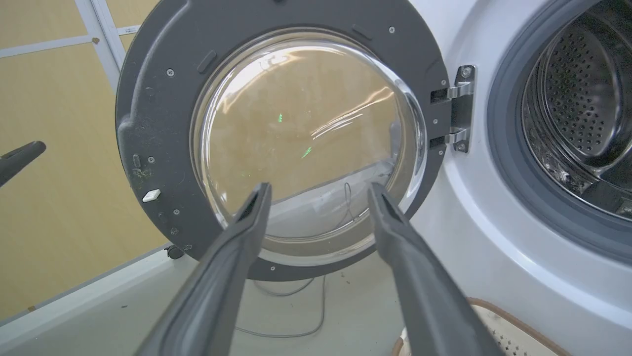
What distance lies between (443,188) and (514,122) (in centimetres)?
16.1

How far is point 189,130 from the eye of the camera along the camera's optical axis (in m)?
0.294

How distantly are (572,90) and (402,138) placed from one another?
0.560 meters

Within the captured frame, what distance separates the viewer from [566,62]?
1.732ft

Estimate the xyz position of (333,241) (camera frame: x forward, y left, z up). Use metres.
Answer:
(0.344, -0.026, -0.090)

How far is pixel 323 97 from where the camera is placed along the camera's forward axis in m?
0.302

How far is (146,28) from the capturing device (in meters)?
0.257

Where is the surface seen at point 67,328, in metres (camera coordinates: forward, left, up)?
(0.716, 0.794, -0.481)

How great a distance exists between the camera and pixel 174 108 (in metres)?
0.281

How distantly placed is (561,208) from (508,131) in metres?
0.133

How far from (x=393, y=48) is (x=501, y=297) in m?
0.477

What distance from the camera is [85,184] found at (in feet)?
2.321

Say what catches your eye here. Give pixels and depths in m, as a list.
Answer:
- door [158,123]: 0.282 m

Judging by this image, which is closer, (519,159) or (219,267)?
(219,267)

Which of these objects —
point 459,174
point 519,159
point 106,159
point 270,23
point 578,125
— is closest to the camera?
point 270,23

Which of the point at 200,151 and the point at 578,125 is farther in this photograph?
the point at 578,125

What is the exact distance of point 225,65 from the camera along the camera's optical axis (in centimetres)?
27.7

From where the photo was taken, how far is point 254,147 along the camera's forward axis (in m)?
0.309
